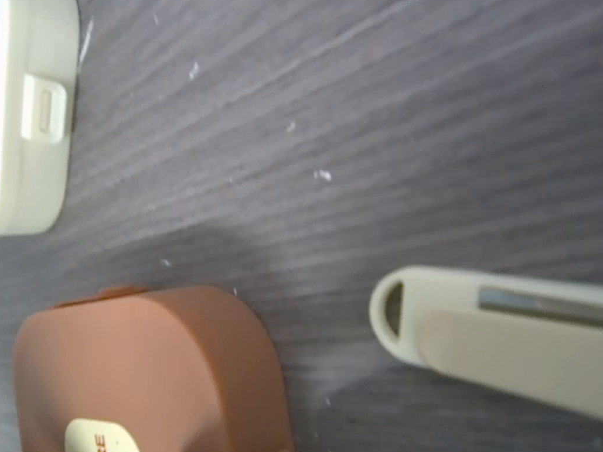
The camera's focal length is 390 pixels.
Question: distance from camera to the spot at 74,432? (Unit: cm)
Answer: 10.7 cm

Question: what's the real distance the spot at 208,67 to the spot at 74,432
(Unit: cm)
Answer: 11.1 cm

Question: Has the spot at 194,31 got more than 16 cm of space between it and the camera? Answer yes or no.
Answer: no

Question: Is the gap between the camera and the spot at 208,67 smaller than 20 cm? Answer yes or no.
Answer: yes

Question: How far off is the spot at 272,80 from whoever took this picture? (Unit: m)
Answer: 0.106 m

